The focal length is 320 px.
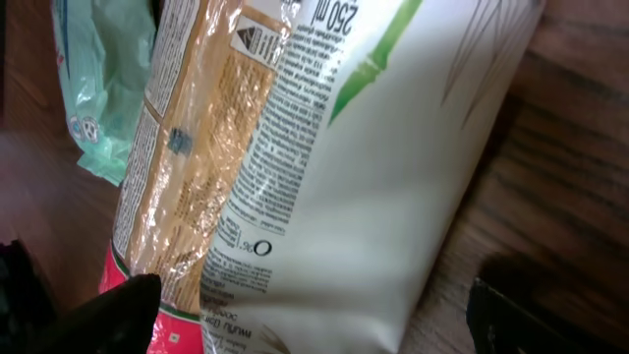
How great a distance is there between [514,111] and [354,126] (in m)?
0.052

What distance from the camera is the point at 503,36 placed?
0.211 feet

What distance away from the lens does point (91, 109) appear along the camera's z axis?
174 millimetres

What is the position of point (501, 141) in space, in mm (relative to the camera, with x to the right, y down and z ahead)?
(55, -10, 91)

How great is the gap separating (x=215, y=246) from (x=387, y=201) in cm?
5.0

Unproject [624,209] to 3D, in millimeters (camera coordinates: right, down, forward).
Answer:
(77, 9, 78)

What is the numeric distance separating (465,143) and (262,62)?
69mm

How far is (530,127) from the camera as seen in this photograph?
0.285 feet

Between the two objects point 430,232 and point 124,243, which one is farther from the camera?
point 124,243

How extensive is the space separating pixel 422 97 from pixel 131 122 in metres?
0.157

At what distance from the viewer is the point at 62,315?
31.5 cm

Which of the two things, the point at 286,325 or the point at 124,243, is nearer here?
the point at 286,325

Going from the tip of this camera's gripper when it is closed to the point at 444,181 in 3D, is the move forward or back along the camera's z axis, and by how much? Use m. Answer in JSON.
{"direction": "back", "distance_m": 0.019}

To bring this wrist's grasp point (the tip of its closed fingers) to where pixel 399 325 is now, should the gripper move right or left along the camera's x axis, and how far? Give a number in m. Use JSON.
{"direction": "right", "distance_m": 0.026}

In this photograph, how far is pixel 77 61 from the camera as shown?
0.568 feet

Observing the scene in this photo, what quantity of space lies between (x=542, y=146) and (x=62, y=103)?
33.4cm

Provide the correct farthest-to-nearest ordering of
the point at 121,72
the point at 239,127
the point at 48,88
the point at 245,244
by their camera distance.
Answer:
the point at 48,88, the point at 121,72, the point at 239,127, the point at 245,244

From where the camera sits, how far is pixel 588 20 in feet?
0.258

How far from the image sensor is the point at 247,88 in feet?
0.364

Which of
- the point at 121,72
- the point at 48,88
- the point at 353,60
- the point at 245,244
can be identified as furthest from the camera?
the point at 48,88

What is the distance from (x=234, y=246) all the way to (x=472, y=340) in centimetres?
8.1

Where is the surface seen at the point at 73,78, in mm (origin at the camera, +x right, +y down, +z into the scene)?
(-134, -54, 177)

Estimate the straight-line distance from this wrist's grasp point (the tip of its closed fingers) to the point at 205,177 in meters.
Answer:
0.061

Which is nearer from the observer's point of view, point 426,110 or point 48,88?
point 426,110

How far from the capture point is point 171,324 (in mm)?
148

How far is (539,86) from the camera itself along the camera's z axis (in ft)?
0.279

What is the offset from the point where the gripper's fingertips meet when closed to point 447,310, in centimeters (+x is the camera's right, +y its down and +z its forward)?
(4.5, 0.9, 0.9)
